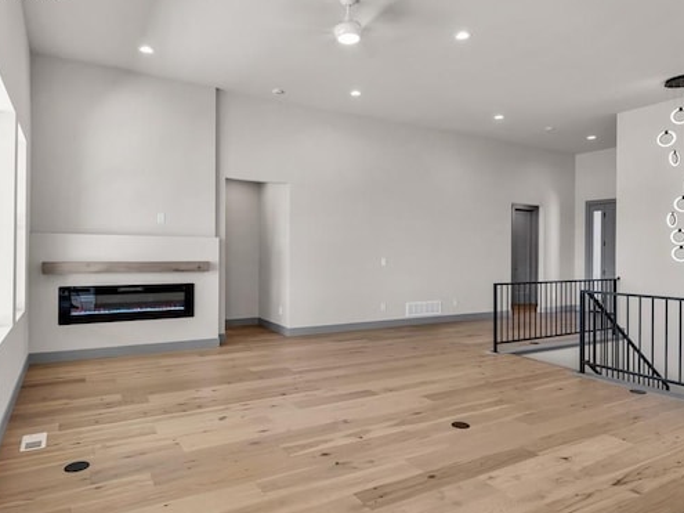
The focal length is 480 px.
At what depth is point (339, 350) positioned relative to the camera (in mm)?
6357

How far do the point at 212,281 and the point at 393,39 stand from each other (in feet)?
12.3

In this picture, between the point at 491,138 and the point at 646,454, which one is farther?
the point at 491,138

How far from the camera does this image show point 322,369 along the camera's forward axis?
532cm

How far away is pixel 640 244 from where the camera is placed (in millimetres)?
7292

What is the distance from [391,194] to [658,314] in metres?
4.41

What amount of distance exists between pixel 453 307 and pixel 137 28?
6.72m

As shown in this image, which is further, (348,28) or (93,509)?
(348,28)

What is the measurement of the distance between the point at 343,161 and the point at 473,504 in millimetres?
6004

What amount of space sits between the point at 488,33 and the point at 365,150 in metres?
3.42

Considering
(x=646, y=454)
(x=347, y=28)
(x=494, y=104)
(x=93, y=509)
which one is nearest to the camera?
(x=93, y=509)

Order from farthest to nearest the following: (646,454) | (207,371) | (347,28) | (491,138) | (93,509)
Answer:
(491,138) → (207,371) → (347,28) → (646,454) → (93,509)

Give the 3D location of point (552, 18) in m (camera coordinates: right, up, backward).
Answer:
(1.97, 2.23, -4.48)

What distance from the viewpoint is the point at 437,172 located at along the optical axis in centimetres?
881

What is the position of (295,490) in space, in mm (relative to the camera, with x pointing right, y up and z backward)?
(-256, -1267, -2665)

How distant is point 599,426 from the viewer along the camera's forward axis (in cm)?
364

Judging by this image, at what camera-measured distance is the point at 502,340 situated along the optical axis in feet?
23.1

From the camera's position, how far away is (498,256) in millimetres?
9542

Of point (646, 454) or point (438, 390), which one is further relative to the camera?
point (438, 390)

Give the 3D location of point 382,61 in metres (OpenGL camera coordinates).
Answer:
(0.47, 2.27, -5.56)

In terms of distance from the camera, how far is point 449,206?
894 cm

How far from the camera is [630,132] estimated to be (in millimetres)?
7419

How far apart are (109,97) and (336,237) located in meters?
3.72
